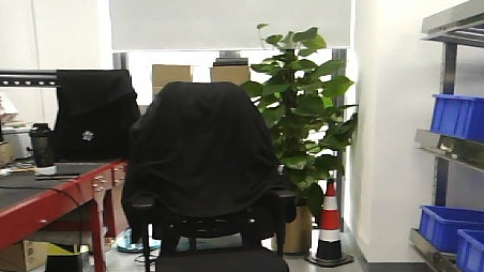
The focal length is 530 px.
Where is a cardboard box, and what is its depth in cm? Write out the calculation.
Location: (217, 73)
Edge pixels: (211, 74), (250, 74)
Span in the image = 250 − 211 = 39 px
Actual span ≈ 23.6 cm
Distance from the camera = focal length × actual span / span in the image = 530 × 23.6 / 39 = 320.7 cm
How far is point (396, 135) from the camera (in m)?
2.768
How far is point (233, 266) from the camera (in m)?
2.035
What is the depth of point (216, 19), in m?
3.558
